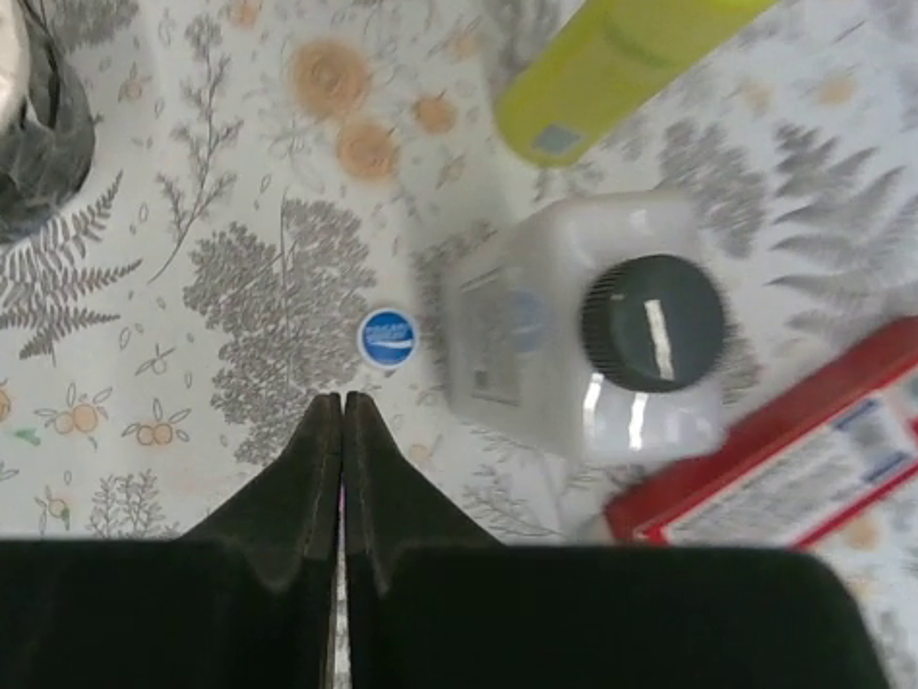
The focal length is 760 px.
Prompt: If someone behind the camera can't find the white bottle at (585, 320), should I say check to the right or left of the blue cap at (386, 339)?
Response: right

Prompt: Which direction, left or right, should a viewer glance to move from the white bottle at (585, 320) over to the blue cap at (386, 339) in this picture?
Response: left

